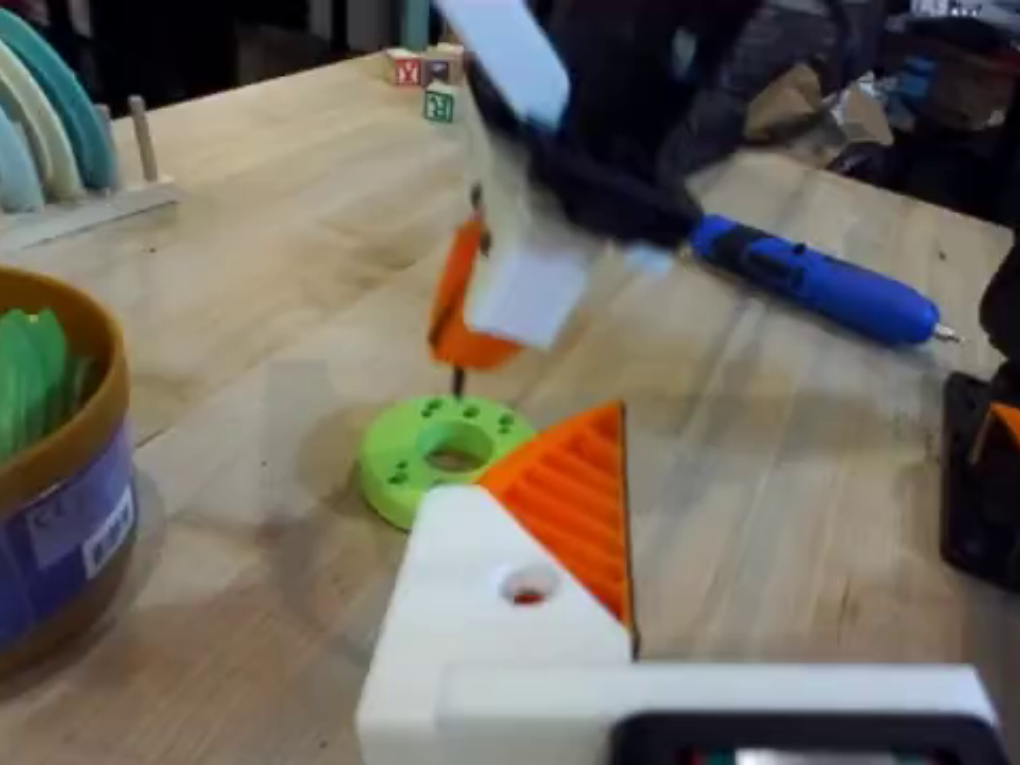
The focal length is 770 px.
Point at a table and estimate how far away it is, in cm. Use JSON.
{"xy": [804, 449], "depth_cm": 47.0}
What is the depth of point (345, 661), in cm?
30.0
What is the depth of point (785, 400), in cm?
50.9
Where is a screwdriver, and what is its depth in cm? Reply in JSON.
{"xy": [814, 279], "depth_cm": 59.7}
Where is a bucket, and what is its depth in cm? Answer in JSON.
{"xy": [28, 500], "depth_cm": 22.9}
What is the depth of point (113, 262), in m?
0.483
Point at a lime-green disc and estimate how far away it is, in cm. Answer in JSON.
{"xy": [445, 455], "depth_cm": 40.1}
